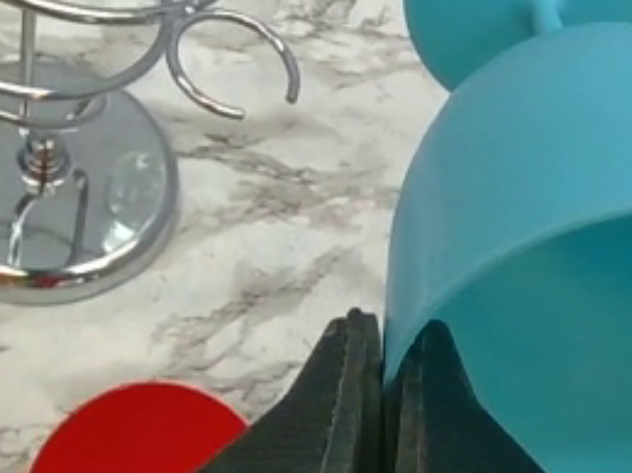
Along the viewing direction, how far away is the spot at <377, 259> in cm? 59.7 centimeters.
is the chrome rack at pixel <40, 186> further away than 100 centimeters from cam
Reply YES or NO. NO.
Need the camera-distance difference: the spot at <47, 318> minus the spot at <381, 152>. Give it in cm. -11.5 centimeters.
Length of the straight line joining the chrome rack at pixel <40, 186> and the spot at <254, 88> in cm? 16.2 centimeters.
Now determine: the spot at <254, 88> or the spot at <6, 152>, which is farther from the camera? The spot at <254, 88>.
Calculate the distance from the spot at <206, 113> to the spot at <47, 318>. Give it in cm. 16.6 centimeters.
